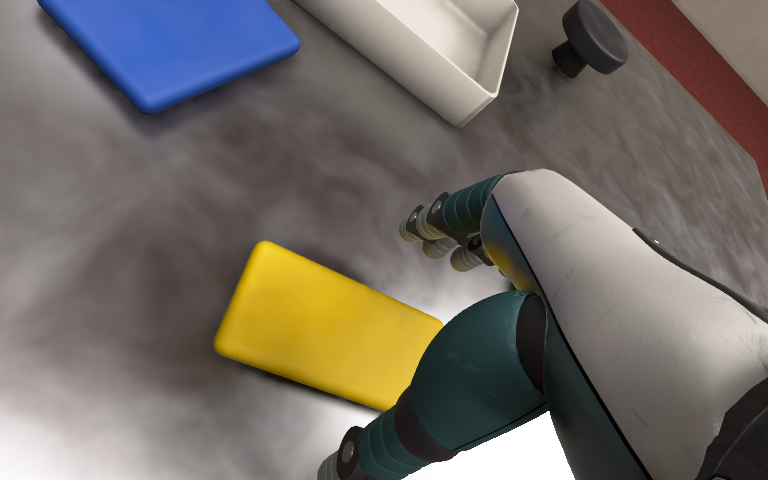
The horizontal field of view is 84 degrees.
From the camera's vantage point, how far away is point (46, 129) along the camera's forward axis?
0.195 m

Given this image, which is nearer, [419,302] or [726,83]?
[419,302]

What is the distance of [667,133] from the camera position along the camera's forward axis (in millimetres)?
632

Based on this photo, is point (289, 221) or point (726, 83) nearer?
point (289, 221)

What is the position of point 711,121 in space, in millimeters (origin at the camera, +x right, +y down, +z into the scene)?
(595, -215, 782)

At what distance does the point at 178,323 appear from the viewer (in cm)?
19.2

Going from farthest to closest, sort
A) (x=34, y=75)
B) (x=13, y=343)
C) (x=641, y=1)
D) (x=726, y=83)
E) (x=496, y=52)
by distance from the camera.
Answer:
(x=726, y=83) → (x=641, y=1) → (x=496, y=52) → (x=34, y=75) → (x=13, y=343)

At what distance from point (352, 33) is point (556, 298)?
28.6 cm

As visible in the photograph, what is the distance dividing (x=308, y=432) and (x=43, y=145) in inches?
6.95

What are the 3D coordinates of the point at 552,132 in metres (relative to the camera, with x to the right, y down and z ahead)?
(0.175, -0.112, 0.446)

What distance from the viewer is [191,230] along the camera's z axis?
21.1 centimetres

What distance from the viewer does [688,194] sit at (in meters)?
0.581

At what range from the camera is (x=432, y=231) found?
0.190 metres

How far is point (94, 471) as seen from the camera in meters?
0.158

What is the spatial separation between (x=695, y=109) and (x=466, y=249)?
774 mm

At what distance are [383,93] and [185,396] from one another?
24.5 centimetres

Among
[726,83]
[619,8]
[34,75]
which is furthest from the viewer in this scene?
[726,83]

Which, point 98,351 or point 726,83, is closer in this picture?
point 98,351

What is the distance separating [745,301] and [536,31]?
0.540 m

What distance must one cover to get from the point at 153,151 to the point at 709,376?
0.766ft

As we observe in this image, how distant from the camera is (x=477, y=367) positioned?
0.319 ft

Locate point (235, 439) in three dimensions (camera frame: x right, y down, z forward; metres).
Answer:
(-0.064, 0.086, 0.186)

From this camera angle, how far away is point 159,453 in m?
0.170
